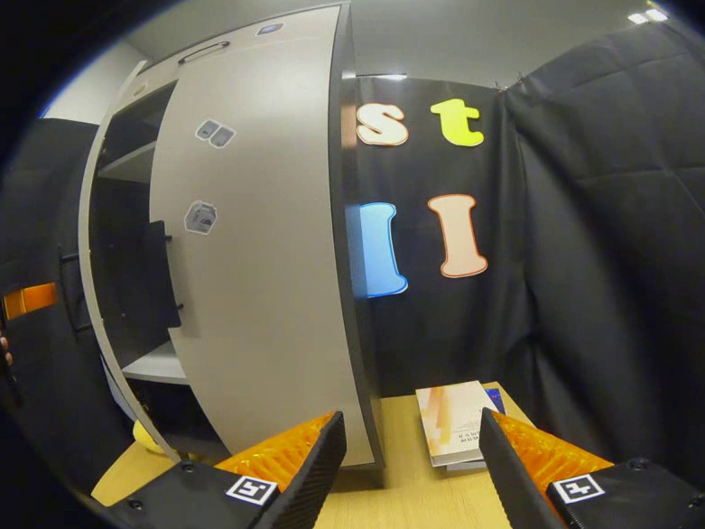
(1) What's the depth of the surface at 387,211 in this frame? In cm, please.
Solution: It's 81.5 centimeters away.
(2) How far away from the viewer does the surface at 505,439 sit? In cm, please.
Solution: That's 8.6 centimeters.
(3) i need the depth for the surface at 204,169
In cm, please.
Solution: Depth: 32.3 centimeters.
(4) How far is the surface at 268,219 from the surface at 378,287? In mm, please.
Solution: roughly 509 millimeters
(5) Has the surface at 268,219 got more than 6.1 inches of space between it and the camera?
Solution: Yes
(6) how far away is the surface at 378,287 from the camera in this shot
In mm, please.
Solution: Its depth is about 792 millimeters.
